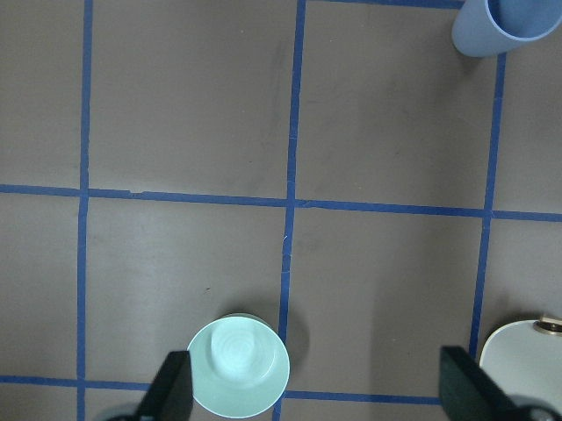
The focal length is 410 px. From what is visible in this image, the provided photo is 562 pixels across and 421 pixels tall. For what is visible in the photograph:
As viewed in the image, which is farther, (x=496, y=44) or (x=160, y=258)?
(x=160, y=258)

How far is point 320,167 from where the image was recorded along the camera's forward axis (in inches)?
18.98

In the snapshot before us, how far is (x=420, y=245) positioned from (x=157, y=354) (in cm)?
34.8

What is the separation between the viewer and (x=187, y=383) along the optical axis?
140 mm

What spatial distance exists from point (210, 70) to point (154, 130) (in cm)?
9.5

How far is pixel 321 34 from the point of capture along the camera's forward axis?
467mm

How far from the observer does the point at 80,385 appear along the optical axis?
508 mm

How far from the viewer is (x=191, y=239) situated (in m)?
0.490

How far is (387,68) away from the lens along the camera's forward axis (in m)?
0.471

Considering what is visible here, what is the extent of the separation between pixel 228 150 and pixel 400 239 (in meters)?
0.231

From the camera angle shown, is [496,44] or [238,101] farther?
[238,101]

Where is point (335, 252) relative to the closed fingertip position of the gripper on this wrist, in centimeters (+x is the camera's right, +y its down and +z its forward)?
(5.1, -0.7, 33.2)

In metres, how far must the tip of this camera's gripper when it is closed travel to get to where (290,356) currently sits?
0.366

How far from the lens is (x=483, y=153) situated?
482mm

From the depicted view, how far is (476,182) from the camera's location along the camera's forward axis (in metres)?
0.485

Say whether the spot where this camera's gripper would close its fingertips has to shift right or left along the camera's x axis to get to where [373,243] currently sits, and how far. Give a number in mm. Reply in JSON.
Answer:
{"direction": "right", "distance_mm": 97}

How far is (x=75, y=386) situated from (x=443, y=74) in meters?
0.585

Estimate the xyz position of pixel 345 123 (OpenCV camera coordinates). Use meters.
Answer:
(0.073, -0.102, 0.477)

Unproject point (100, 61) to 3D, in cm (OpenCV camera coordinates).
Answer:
(-21.0, -17.2, 47.0)

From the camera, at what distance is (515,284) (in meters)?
0.497

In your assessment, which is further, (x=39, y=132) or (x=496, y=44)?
(x=39, y=132)

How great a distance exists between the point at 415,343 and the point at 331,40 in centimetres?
37.7

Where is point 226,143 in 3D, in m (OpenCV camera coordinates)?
(-0.065, -0.079, 0.479)

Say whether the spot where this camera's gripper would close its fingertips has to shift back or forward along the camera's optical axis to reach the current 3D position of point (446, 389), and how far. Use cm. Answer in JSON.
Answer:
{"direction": "back", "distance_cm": 2.0}

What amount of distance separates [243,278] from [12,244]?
0.922 feet
